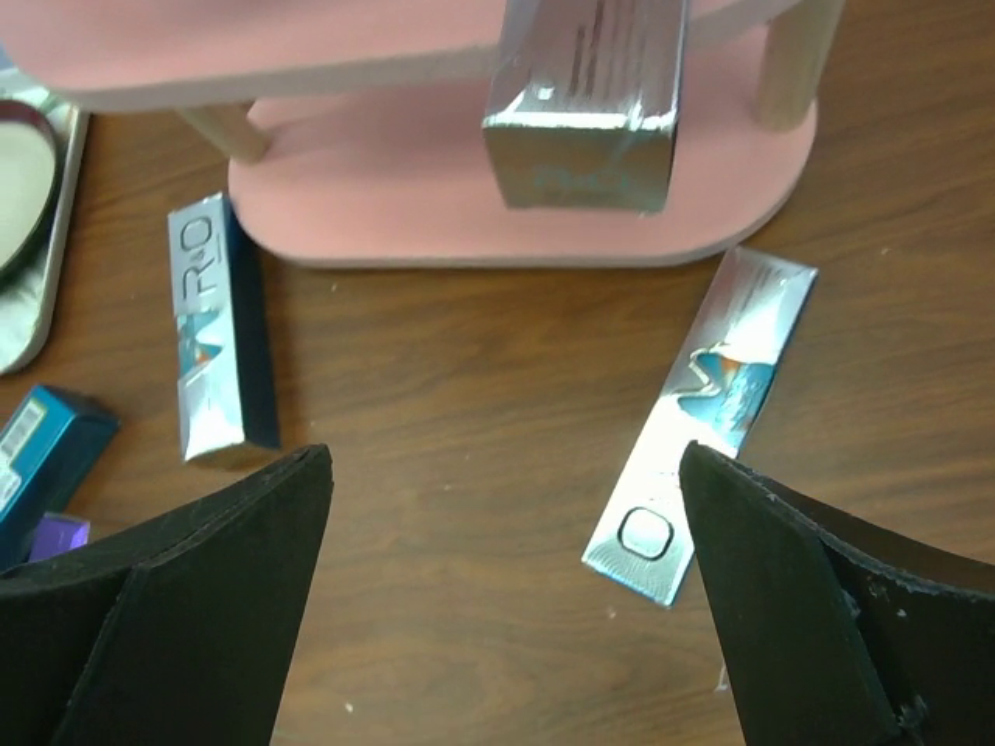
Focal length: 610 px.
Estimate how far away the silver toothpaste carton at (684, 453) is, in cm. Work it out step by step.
Physical span ≈ 18.4 cm
Endpoints: (625, 585), (773, 257)
Apparent span = √((773 − 625)² + (585 − 257)²) = 360 px
Depth = focal length × physical span / apparent span = 610 × 18.4 / 360 = 31.2 cm
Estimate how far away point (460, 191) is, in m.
0.391
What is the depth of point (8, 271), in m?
0.494
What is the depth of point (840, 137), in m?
0.368
